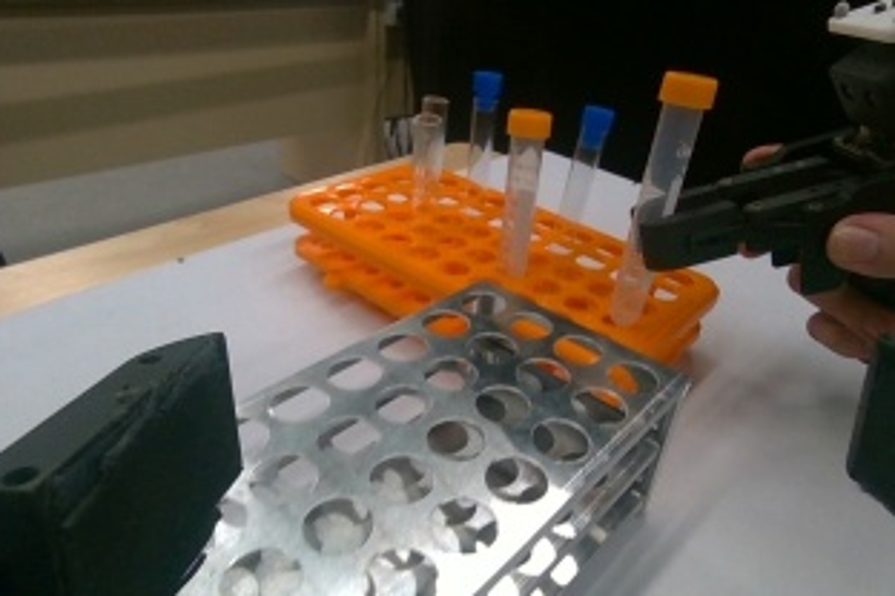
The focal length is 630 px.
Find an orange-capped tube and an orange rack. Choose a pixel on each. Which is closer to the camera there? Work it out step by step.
Orange-capped tube: pixel (689, 90), depth ≈ 24.4 cm
Orange rack: pixel (394, 250), depth ≈ 34.5 cm
Comparison: 24.4 < 34.5
Answer: orange-capped tube
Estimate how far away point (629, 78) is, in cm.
123.8
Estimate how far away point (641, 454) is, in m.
0.235
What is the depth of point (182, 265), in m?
0.412
